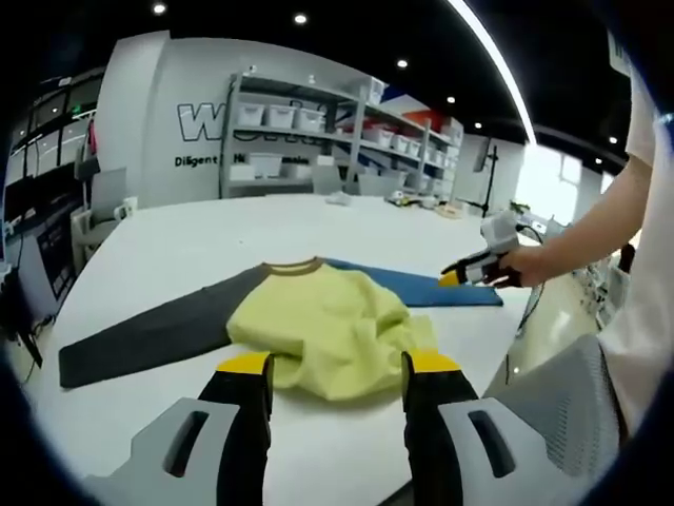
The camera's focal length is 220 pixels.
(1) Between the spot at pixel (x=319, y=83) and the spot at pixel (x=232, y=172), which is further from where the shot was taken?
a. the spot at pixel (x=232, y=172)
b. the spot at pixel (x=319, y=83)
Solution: b
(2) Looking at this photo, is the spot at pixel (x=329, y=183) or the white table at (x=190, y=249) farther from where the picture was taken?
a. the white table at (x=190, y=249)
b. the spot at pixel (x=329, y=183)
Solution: b
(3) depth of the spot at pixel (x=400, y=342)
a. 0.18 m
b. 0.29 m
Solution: b
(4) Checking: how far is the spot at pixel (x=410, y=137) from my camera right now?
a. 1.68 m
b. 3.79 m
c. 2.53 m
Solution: b
